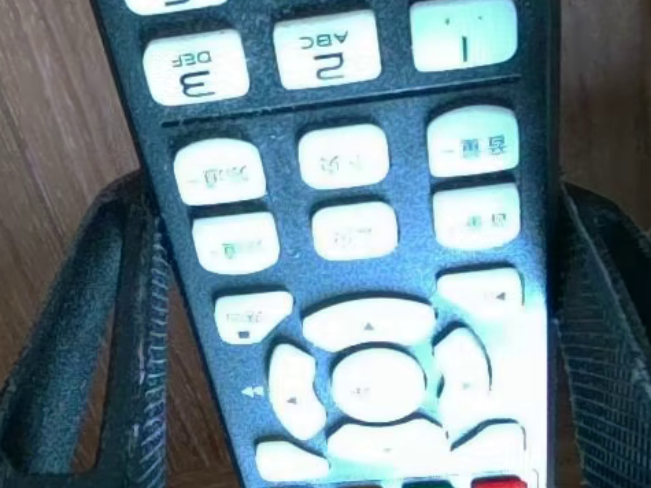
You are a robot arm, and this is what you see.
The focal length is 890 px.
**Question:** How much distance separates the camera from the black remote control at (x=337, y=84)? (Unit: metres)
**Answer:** approximately 0.098m

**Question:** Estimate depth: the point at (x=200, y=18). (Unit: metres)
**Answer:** approximately 0.095m

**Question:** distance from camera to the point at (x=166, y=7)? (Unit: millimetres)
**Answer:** approximately 94mm

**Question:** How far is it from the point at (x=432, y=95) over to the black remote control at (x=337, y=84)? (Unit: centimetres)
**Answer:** approximately 1.1cm

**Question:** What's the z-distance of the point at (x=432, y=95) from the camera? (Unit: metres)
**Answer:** approximately 0.098m

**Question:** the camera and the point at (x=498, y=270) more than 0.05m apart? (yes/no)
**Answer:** yes

